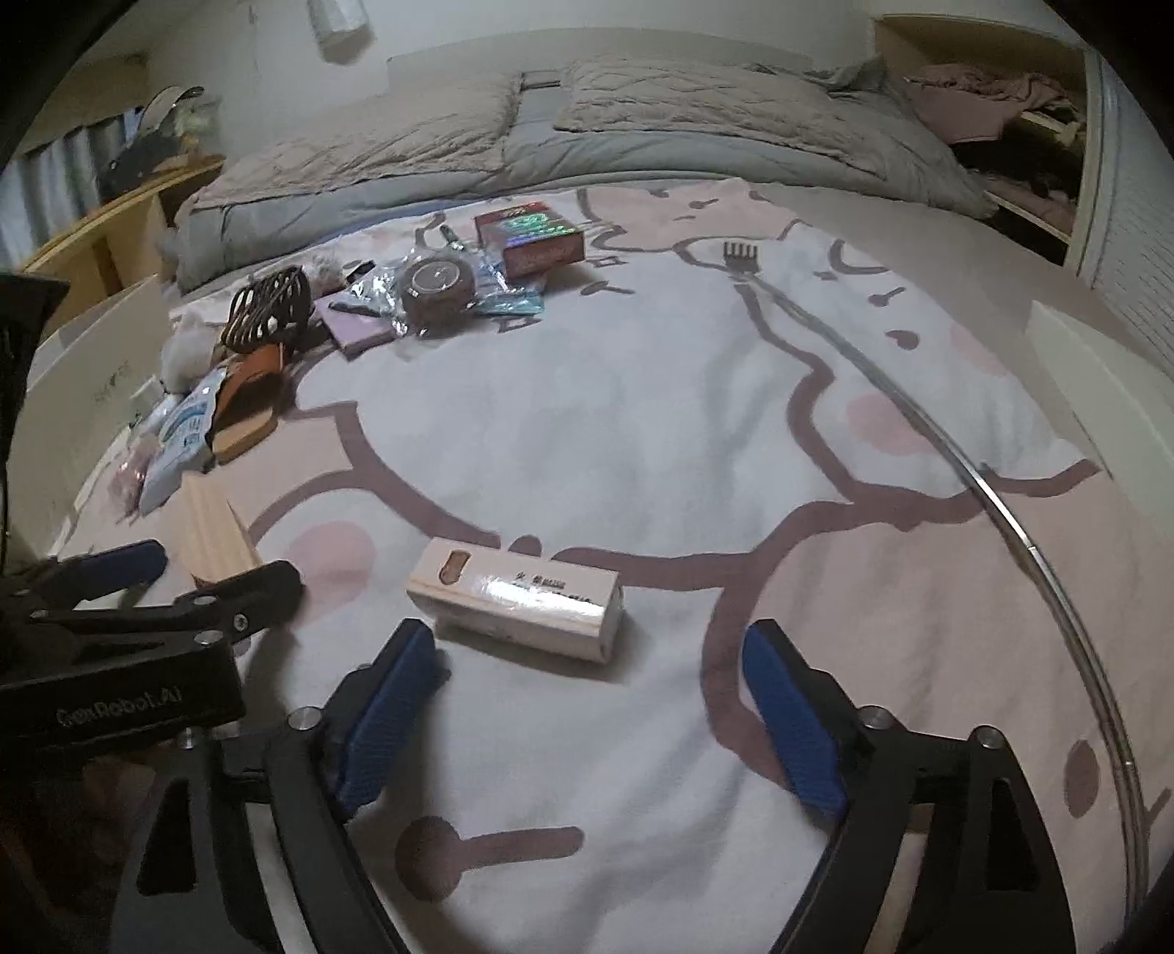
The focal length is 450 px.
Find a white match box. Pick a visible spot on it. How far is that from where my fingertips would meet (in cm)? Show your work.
Where the fingertips would meet: at (594, 630), depth ≈ 12.9 cm
White match box: at (511, 597), depth ≈ 10.8 cm
Forward = object depth - fingertip depth = 10.8 - 12.9 = -2.1 cm
Right of the fingertips ≈ -2.0 cm
Down from the fingertips ≈ -1.4 cm
Straight-line distance = √(forward² + right² + down²) = √((-2.1)² + (-2.0)² + (-1.4)²) = 3.2 cm
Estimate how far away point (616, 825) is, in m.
0.080
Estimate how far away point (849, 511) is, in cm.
13.0
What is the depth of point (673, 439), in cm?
16.3
